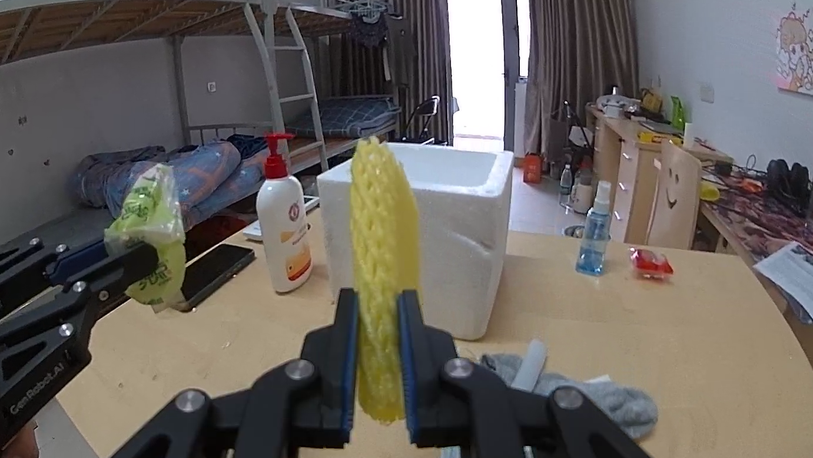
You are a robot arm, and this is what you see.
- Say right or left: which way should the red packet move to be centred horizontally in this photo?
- Left.
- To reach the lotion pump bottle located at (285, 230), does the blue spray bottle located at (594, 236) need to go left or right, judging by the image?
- Left.
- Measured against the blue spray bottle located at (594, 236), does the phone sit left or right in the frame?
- Left.
